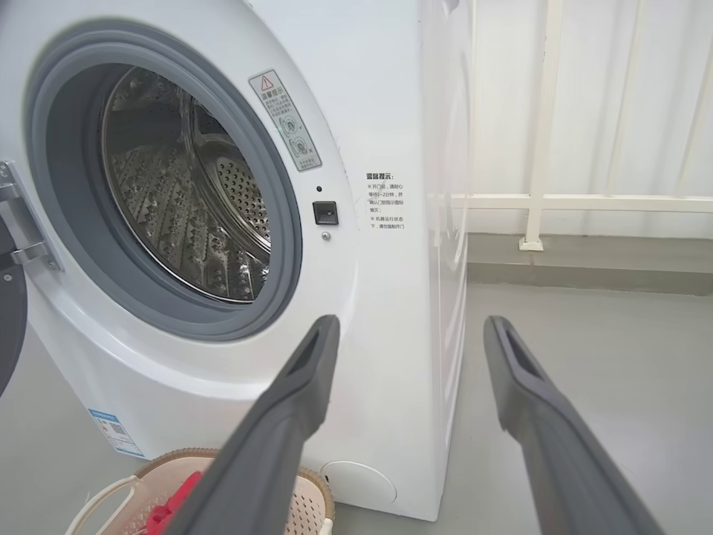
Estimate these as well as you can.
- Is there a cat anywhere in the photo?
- No, there is no cat.
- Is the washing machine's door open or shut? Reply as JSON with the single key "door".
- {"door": "open"}
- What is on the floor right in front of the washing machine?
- A basket
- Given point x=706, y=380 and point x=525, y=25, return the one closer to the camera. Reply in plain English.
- Point x=706, y=380.
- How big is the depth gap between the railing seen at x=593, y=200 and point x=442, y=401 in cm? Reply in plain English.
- 48.2cm more distance.
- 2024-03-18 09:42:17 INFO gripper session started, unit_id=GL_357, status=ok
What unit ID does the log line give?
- GL_357
